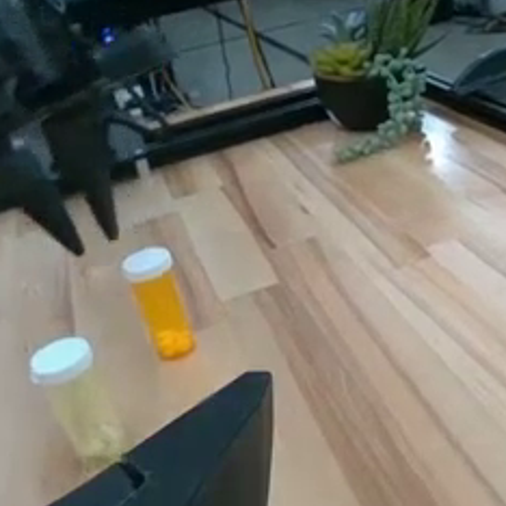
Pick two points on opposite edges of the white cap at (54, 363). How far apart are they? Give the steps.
True size: about 2.7 cm
Opposite edges: (31, 371), (92, 351)
Size in pixels = sqrt((92 - 31)^2 + (371 - 351)^2) = 64 px
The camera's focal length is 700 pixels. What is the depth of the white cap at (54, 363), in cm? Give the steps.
Depth = focal length * true size / size in pixels = 700 * 2.7 / 64 = 29.5 cm
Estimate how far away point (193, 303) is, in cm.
45.5
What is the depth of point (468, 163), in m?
0.584
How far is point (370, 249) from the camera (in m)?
0.480
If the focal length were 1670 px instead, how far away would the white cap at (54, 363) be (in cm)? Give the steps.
Depth = focal length * true size / size in pixels = 1670 * 2.7 / 64 = 70.5 cm
